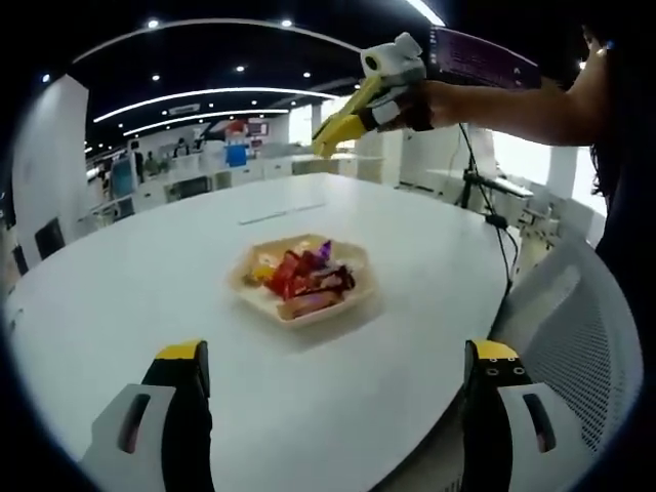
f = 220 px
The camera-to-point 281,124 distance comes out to 17 ft.
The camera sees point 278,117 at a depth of 17 ft.
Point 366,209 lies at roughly 2 ft from the camera.
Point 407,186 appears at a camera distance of 16 ft.
